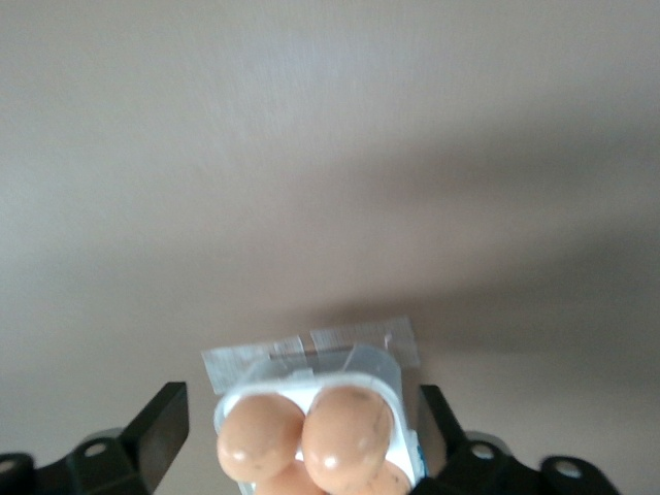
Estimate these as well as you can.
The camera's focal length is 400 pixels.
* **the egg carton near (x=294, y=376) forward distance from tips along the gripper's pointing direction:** 4 cm
